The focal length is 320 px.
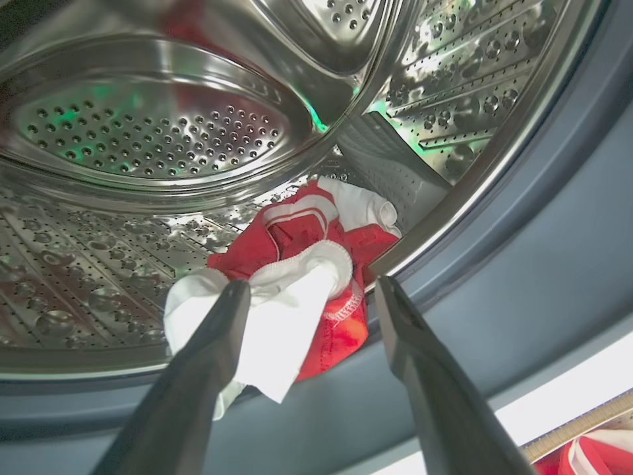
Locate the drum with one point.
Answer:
(151, 125)

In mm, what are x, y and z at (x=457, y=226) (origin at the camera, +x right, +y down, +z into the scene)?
(81, -6, 183)

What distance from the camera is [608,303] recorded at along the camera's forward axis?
0.380ft

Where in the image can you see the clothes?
(297, 251)

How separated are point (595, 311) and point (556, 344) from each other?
22mm

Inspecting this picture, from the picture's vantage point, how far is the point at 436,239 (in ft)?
0.623

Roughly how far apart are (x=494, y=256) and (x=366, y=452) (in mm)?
122

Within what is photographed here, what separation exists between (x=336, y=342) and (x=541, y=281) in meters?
0.104

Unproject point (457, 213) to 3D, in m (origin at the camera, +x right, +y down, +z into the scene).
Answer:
(0.081, -0.014, 0.183)

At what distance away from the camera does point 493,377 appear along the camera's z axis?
148 mm

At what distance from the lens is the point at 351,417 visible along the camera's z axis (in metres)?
0.176

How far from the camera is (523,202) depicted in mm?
154

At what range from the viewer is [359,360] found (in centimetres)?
19.3

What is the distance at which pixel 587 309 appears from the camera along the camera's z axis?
12.4 cm

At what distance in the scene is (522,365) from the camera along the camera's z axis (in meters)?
0.140
